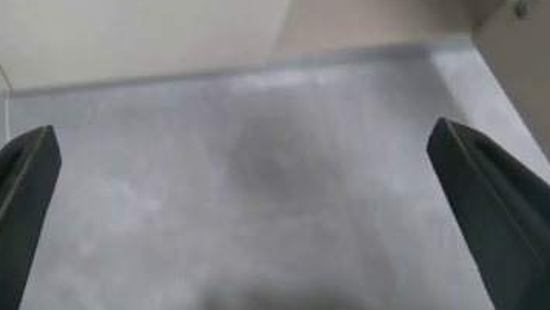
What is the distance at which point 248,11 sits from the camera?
2.189ft

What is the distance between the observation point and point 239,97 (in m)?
0.904

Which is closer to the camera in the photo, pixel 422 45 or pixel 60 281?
pixel 60 281

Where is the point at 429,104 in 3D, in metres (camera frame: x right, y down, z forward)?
(0.286, -0.097, 1.001)

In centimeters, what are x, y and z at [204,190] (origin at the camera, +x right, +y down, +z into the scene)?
(-12.1, 5.8, 82.8)

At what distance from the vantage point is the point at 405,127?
38.17 inches

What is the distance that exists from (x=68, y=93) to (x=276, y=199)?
396 millimetres

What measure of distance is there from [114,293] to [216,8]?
1.459 ft

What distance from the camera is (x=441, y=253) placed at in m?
0.897

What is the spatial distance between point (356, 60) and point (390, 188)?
0.257 meters

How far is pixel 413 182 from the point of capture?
93.1 centimetres

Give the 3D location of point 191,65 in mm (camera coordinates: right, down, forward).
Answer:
(-130, -138, 762)

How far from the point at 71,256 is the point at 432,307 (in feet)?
1.928

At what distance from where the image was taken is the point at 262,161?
34.40 inches

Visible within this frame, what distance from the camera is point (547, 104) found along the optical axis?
825 millimetres

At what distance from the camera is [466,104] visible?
40.19 inches

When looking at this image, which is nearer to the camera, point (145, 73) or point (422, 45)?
point (145, 73)

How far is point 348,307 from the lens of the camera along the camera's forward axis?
825 millimetres

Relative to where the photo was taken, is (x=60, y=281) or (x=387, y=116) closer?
(x=60, y=281)

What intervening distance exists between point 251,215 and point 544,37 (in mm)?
515

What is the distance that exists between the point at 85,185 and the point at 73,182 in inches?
0.79
